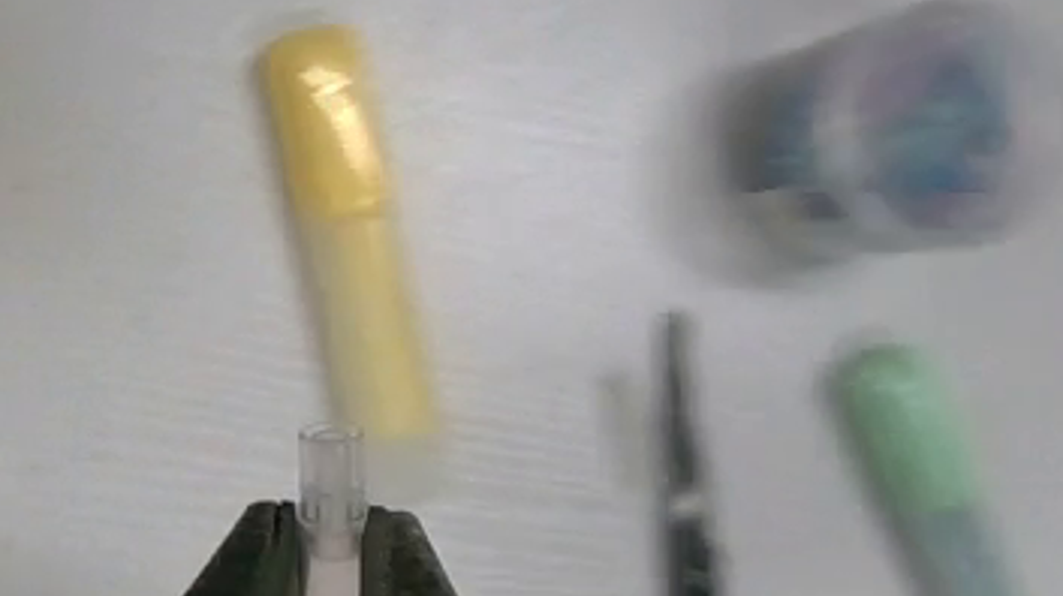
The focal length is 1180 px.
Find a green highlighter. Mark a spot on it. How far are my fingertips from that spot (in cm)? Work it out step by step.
Where the fingertips would meet: at (341, 530), depth ≈ 14.9 cm
Green highlighter: at (892, 398), depth ≈ 31.6 cm
Ahead = object depth − fingertip depth = 31.6 − 14.9 = 16.7 cm
Right of the fingertips ≈ 14.1 cm
Down from the fingertips ≈ -1.7 cm
Total distance = √(ahead² + right² + down²) = √(16.7² + 14.1² + (-1.7)²) = 21.9 cm
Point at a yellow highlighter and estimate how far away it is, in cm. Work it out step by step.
Pixel: (335, 173)
Edge pixels: (304, 30), (409, 491)
Apparent size = √((409 − 304)² + (491 − 30)²) = 473 px
Actual size ≈ 11.6 cm
Distance = focal length × actual size ÷ apparent size = 1180 × 11.6 ÷ 473 = 28.9 cm
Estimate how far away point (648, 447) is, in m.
0.317
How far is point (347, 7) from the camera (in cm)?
29.1
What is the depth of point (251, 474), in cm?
29.3
